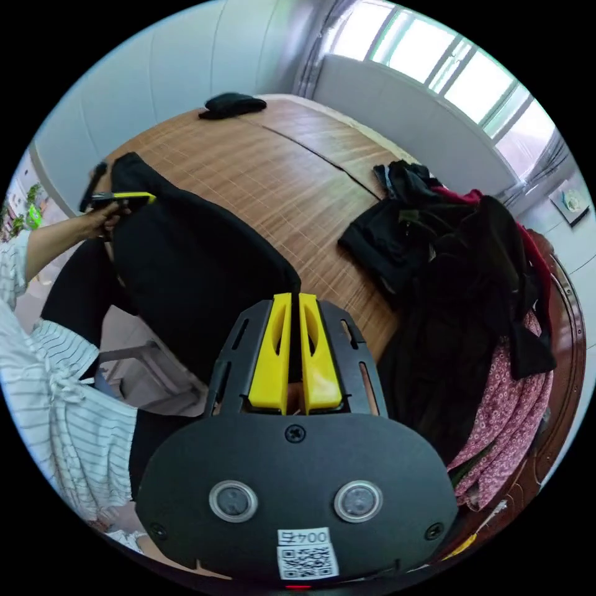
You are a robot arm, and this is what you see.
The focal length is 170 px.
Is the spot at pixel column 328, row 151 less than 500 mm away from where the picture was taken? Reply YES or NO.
NO.
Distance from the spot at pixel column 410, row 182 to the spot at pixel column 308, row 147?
511 mm.
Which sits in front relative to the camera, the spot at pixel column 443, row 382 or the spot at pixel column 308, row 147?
The spot at pixel column 443, row 382.
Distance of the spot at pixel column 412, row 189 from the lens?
536 mm.
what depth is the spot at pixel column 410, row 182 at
530 mm.
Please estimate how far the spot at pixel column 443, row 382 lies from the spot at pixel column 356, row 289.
353 mm.
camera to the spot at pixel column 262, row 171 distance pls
543 mm.
